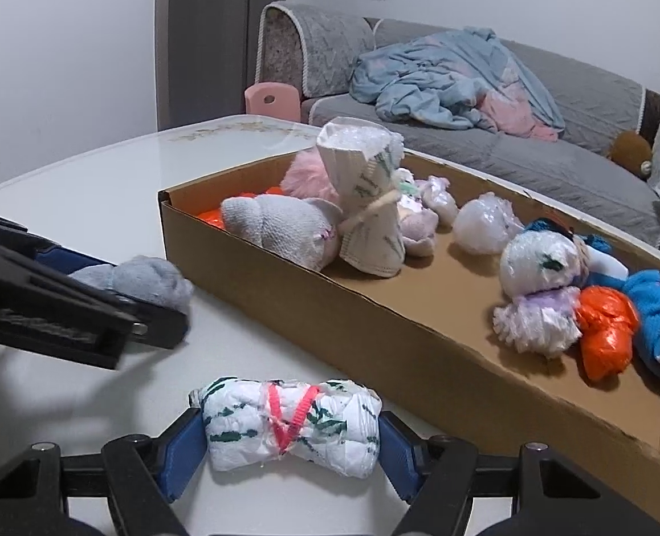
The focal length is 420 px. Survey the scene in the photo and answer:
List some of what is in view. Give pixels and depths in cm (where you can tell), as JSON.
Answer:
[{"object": "pink string", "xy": [293, 427]}, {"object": "sock", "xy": [156, 276], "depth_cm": 18.9}, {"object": "low box", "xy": [350, 328], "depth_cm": 18.1}]

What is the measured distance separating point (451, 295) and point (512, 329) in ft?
0.187

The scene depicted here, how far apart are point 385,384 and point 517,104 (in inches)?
58.64

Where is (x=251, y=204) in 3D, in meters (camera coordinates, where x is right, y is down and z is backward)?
(-0.040, -0.033, -0.215)

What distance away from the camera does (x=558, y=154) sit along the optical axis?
3.844 feet

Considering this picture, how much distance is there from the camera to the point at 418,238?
10.86 inches

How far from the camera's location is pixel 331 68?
143.9 cm

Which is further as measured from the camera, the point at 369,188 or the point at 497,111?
the point at 497,111

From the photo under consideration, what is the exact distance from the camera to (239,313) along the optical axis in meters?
0.226

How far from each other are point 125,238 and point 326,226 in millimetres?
161

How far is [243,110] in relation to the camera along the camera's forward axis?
2.160m

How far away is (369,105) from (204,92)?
1.155 meters

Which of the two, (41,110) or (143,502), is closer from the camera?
(143,502)

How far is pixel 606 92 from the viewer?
1295 millimetres

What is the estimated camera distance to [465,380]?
0.154 m

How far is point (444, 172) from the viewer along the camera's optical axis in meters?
0.366

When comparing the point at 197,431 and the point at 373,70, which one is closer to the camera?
the point at 197,431

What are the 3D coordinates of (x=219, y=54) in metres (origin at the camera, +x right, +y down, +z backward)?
(-0.545, -1.144, -1.985)
